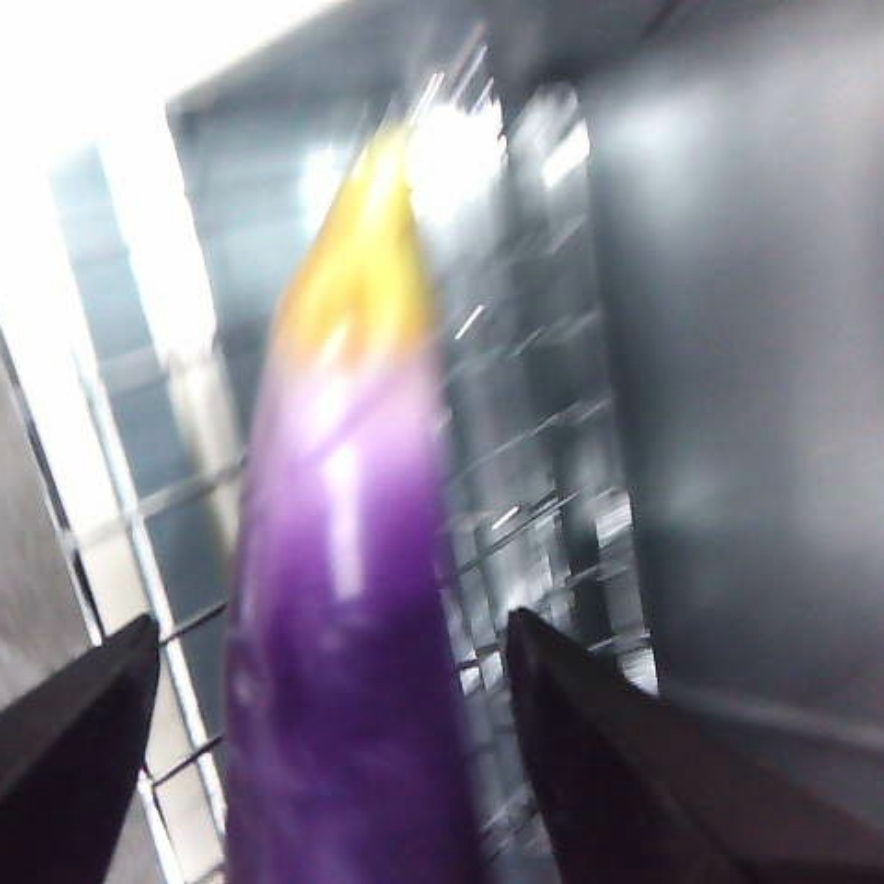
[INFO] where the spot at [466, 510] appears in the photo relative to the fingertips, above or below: Above.
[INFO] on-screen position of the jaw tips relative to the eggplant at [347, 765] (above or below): Above.
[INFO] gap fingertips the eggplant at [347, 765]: 18 millimetres.
